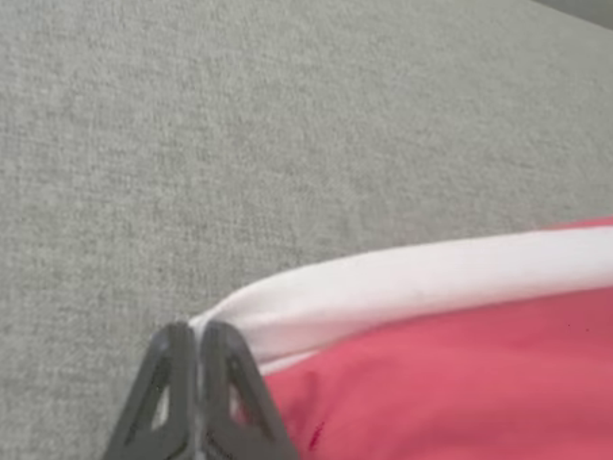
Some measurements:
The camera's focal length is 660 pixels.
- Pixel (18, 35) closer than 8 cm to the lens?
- No
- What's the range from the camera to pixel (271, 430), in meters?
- 0.082 m
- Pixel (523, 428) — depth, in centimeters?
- 12.8 cm
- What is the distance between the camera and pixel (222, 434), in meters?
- 0.078 m
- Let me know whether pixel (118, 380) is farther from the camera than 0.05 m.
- Yes
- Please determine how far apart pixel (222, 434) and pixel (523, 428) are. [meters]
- 0.072 m
